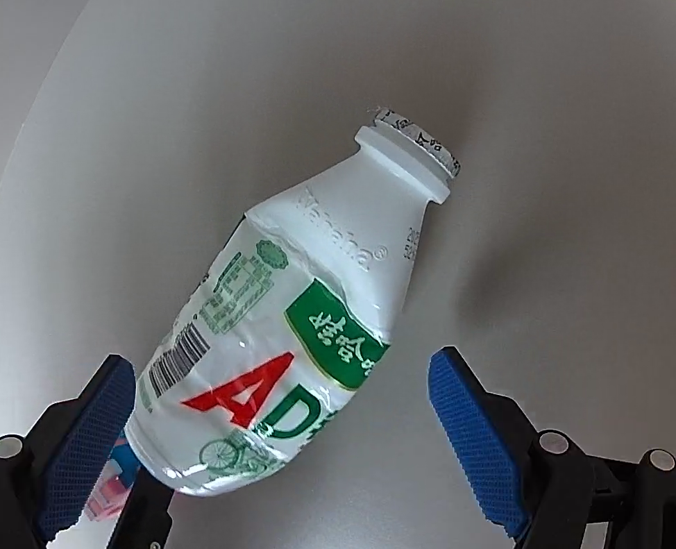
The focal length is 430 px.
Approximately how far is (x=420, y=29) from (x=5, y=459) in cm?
18.7

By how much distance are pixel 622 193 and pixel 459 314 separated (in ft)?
0.238

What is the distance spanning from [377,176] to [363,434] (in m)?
0.086

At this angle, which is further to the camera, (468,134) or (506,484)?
(468,134)

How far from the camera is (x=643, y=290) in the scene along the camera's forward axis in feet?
0.386

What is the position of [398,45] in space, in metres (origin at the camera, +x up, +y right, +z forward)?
(0.088, 0.026, 0.149)

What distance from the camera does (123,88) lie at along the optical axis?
0.191 metres

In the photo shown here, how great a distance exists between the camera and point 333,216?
0.114 metres

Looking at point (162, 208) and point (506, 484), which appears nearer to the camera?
point (506, 484)

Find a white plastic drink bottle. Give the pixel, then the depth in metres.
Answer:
(281, 320), 0.117 metres

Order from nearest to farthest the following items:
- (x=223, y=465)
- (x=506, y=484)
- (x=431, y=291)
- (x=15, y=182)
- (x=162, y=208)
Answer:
(x=506, y=484)
(x=223, y=465)
(x=431, y=291)
(x=162, y=208)
(x=15, y=182)

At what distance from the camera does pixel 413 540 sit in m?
0.133

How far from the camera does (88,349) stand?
18.1 cm

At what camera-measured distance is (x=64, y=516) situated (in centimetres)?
6.0

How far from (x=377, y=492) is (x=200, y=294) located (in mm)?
93

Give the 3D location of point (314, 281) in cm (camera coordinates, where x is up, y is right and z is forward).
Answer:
(-0.2, -0.6, 11.6)

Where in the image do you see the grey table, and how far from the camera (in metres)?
[593, 55], 0.126 metres

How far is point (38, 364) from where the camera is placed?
192 millimetres

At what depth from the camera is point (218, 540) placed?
0.503 ft
